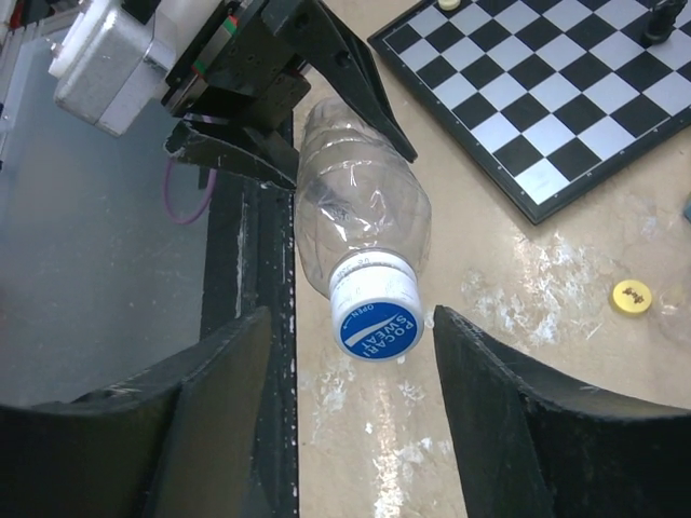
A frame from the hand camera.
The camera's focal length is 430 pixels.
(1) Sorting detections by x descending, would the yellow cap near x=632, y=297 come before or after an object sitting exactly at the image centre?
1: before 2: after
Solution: 1
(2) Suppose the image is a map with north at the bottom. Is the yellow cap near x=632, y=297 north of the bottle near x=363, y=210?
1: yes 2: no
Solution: 1
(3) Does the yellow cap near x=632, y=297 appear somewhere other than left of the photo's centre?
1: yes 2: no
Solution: 1
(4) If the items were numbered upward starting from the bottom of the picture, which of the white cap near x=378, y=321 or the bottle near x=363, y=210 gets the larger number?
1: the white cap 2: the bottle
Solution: 2
